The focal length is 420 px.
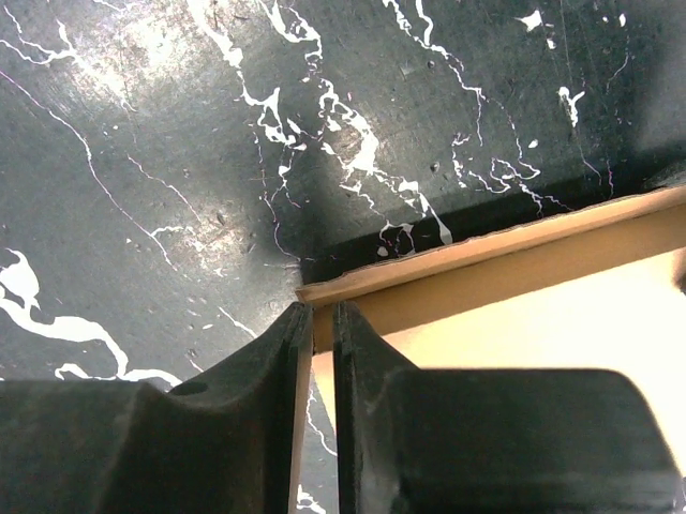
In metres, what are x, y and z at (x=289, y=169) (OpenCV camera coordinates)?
(-0.020, -0.034, 0.156)

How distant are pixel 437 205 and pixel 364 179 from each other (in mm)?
32

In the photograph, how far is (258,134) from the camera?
15.0 centimetres

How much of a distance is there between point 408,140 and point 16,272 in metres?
0.157

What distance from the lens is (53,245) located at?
157 millimetres

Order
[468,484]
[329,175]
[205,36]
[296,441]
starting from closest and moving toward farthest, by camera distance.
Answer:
1. [468,484]
2. [296,441]
3. [205,36]
4. [329,175]

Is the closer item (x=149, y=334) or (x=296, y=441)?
(x=296, y=441)

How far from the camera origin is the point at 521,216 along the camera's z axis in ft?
0.574

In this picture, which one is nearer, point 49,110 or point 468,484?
point 468,484

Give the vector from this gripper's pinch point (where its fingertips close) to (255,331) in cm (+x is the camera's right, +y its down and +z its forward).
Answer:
(-3.0, 1.3, 3.1)

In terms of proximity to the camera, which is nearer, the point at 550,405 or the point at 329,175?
the point at 550,405

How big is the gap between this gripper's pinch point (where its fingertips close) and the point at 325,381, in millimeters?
33

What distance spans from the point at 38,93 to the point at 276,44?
8.0 centimetres

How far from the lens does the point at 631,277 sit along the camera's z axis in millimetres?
155

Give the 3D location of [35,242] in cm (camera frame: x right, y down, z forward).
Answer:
(-11.5, -0.7, 15.5)

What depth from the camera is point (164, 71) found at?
0.139 meters

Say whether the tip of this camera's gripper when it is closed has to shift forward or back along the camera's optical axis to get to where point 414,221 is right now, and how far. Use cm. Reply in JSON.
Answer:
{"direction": "forward", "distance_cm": 2.1}

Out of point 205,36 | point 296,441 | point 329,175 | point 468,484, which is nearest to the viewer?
point 468,484

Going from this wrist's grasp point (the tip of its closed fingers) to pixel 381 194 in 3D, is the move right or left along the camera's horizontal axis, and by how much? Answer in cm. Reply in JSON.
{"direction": "right", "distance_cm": 2.3}

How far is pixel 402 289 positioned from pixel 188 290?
0.284 ft

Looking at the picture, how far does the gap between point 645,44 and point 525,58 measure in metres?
0.046

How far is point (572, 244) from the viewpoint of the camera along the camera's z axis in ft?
0.545

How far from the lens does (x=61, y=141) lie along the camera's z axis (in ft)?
0.471

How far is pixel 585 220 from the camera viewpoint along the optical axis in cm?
16.6

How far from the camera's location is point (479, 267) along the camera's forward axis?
168mm

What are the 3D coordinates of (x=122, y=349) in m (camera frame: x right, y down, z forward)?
(-0.093, 0.037, 0.177)
